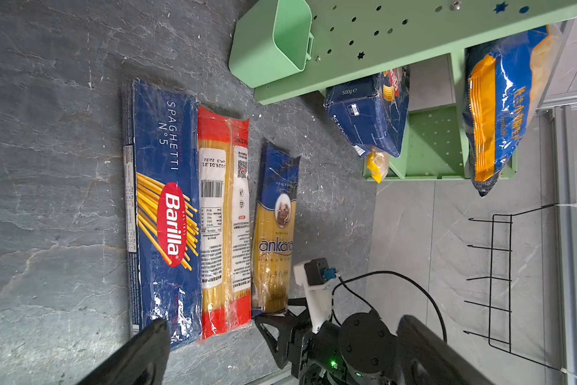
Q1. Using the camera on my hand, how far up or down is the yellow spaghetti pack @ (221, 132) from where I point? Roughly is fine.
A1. up by 2 cm

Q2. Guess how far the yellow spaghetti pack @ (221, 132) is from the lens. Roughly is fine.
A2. approx. 30 cm

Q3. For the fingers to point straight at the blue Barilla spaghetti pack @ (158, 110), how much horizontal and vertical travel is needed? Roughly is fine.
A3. left by 13 cm, then up by 6 cm

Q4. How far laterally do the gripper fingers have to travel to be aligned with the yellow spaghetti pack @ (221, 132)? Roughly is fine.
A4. left by 8 cm

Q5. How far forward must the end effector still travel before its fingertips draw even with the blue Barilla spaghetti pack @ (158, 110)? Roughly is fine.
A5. approx. 19 cm

